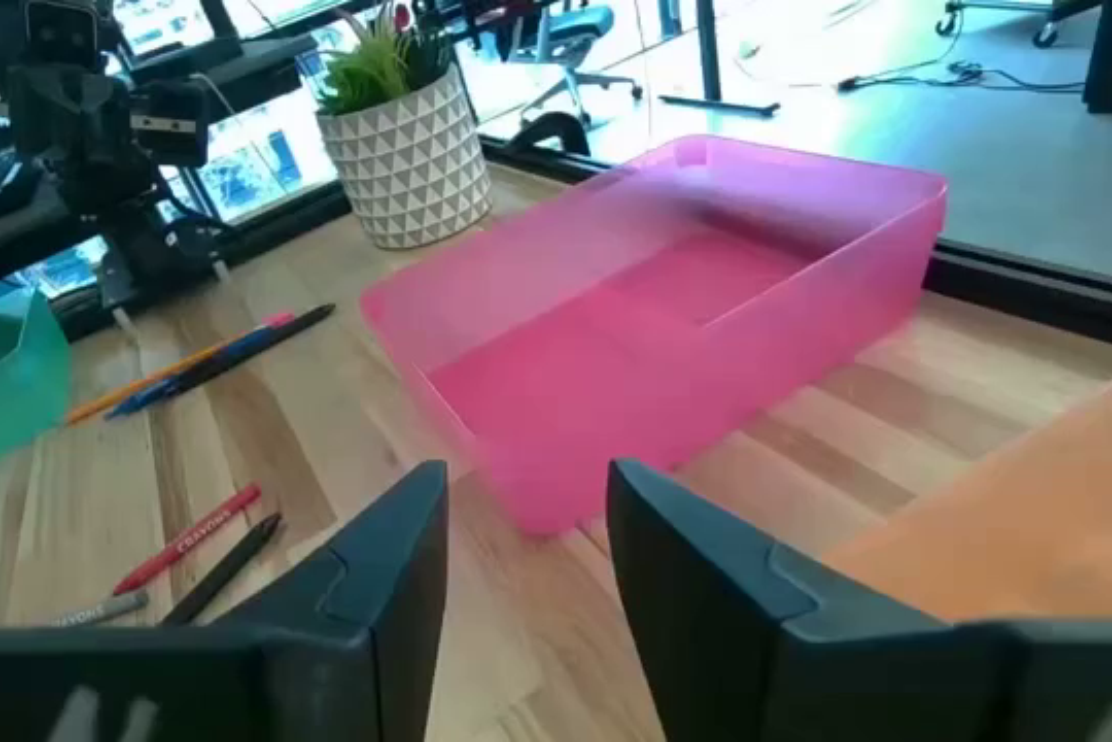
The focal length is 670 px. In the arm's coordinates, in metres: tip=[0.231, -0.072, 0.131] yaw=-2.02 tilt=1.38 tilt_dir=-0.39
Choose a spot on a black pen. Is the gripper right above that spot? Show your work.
Black pen: pixel (260, 534)
Spot straight below the gripper: below the picture
Offset right in the picture: about -0.168 m
Offset up in the picture: about 0.164 m
Picture right, in the arm's axes = (cos(yaw), sin(yaw)) = (cos(-2.02), sin(-2.02)) = (-0.434, -0.901)
Picture up, in the arm's axes = (-sin(yaw), cos(yaw)) = (0.901, -0.434)
Move = offset right * picture right + offset up * picture up = -0.168 * (-0.434, -0.901) + 0.164 * (0.901, -0.434) = (0.221, 0.080) m
Target = tip + move = (0.231, -0.072) + (0.221, 0.080) = (0.452, 0.008) m
Distance to move = sqrt(0.221^2 + 0.080^2) = 0.235 m
Lined up (within 0.02 m)? 0.235 >= 0.02, so no
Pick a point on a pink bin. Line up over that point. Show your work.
Pink bin: pixel (604, 330)
Spot straight below the gripper: below the picture
Offset right in the picture: about 0.031 m
Offset up in the picture: about 0.283 m
Picture right, in the arm's axes = (cos(yaw), sin(yaw)) = (cos(-2.02), sin(-2.02)) = (-0.434, -0.901)
Picture up, in the arm's axes = (-sin(yaw), cos(yaw)) = (0.901, -0.434)
Move = offset right * picture right + offset up * picture up = 0.031 * (-0.434, -0.901) + 0.283 * (0.901, -0.434) = (0.242, -0.151) m
Target = tip + move = (0.231, -0.072) + (0.242, -0.151) = (0.473, -0.223) m
Distance to move = sqrt(0.242^2 + (-0.151)^2) = 0.285 m
Already lined up (within 0.02 m)? 0.285 >= 0.02, so no
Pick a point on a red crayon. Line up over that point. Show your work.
Red crayon: pixel (246, 495)
Spot straight below the gripper: below the picture
Offset right in the picture: about -0.188 m
Offset up in the picture: about 0.200 m
Picture right, in the arm's axes = (cos(yaw), sin(yaw)) = (cos(-2.02), sin(-2.02)) = (-0.434, -0.901)
Picture up, in the arm's axes = (-sin(yaw), cos(yaw)) = (0.901, -0.434)
Move = offset right * picture right + offset up * picture up = -0.188 * (-0.434, -0.901) + 0.200 * (0.901, -0.434) = (0.262, 0.083) m
Target = tip + move = (0.231, -0.072) + (0.262, 0.083) = (0.493, 0.011) m
Distance to move = sqrt(0.262^2 + 0.083^2) = 0.275 m
Already lined up (within 0.02 m)? 0.275 >= 0.02, so no
